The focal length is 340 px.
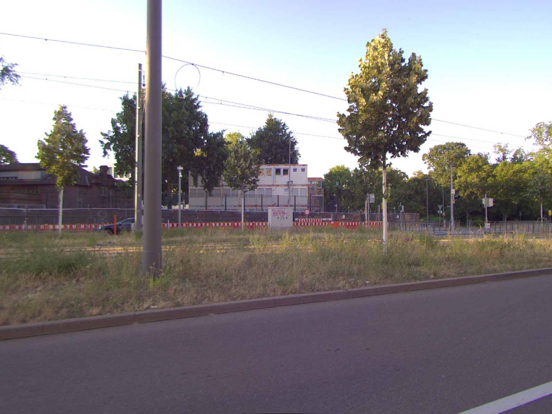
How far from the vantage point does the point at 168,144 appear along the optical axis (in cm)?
3622

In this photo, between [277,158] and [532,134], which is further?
[532,134]

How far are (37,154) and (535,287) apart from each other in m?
20.3

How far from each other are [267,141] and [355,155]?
159 feet

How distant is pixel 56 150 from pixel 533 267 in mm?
20262

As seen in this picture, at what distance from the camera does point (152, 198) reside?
6.72m

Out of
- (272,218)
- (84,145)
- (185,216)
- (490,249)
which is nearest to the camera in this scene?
(490,249)

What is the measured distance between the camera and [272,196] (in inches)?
1910

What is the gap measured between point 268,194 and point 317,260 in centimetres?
4010

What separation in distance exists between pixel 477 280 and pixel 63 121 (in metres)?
19.9

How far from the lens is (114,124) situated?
1636 inches

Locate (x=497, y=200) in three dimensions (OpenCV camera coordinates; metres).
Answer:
(43.36, -1.21, 65.45)

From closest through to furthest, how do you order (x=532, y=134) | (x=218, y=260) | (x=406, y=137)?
(x=218, y=260), (x=406, y=137), (x=532, y=134)

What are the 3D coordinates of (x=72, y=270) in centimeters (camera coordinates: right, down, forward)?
(-426, 127, 722)

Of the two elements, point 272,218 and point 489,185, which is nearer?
point 272,218

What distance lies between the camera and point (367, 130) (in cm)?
920

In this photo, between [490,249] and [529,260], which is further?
[490,249]

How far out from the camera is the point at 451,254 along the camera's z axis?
9696 mm

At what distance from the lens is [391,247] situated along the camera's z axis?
8.59 m

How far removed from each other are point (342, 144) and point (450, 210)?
68.3 meters

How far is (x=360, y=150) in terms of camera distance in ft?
29.3

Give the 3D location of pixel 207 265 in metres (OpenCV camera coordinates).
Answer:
(-1.53, 1.24, 7.60)

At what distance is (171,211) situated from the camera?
116 ft
